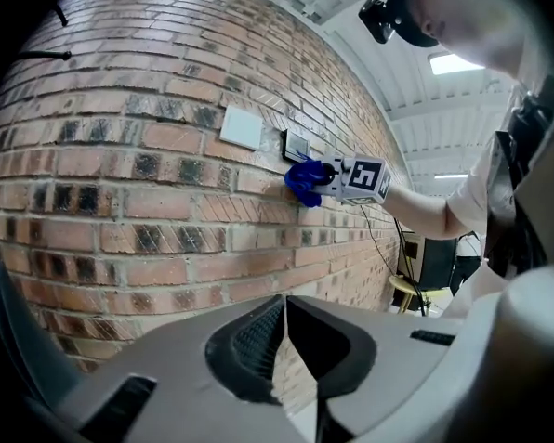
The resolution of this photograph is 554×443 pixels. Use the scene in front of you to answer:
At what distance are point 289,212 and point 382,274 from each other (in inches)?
46.93

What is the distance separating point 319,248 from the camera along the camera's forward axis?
44.2 centimetres

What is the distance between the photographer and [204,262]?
0.25m

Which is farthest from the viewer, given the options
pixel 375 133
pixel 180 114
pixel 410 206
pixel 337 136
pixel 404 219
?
pixel 375 133

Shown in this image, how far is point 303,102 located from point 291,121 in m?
0.12

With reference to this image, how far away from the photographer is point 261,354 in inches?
2.66

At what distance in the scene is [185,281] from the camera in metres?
0.23

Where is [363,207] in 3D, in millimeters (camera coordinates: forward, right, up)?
(652, 447, 74)

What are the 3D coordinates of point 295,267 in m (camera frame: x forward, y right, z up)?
(0.383, 0.051, -0.132)

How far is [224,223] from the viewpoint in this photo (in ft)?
0.88

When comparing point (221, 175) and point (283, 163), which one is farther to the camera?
point (283, 163)

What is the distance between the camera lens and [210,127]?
241 millimetres

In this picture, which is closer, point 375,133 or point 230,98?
point 230,98

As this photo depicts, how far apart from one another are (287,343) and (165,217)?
50.0 cm

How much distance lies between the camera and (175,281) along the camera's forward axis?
21.5 centimetres

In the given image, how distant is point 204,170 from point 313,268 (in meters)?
0.40

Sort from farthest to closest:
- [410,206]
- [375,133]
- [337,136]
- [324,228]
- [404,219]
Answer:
[375,133] > [337,136] > [324,228] > [404,219] > [410,206]

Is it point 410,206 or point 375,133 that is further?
point 375,133

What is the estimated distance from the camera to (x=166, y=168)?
0.668 ft

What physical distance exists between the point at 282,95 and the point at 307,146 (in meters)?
0.18

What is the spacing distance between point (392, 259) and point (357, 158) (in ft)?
5.22

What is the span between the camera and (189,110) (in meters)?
0.21

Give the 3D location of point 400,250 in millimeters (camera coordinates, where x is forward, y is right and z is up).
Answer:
(1113, 1233, -284)
